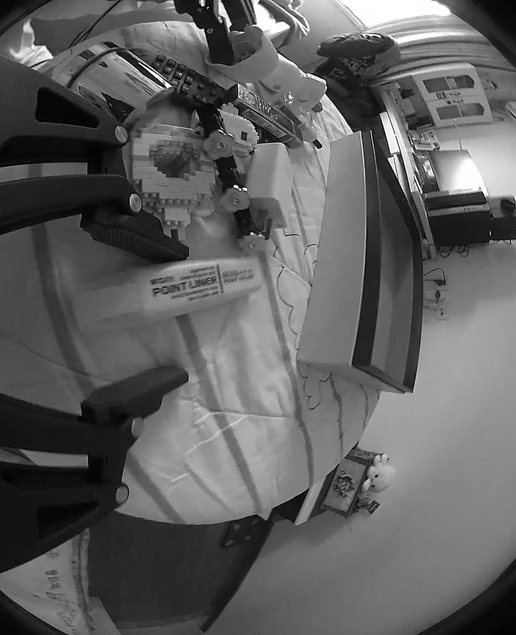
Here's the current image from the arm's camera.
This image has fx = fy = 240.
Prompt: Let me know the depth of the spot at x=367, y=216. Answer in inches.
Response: Close to 7.0 in.

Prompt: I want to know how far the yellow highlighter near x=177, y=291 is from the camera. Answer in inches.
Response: 4.0 in.

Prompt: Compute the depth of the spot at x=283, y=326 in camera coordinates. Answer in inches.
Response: I'd estimate 6.8 in.

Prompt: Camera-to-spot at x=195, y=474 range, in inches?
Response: The camera is 4.7 in from the spot at x=195, y=474.

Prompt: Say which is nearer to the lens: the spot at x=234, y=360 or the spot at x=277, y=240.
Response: Looks like the spot at x=234, y=360.

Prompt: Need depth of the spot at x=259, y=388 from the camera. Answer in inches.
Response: Roughly 6.1 in.

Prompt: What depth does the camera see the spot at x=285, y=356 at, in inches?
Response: Roughly 6.8 in.

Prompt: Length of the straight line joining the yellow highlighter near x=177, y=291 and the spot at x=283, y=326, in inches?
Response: Close to 3.6 in.

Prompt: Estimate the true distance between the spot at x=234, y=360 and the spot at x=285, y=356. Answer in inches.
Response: About 1.9 in, straight-line.

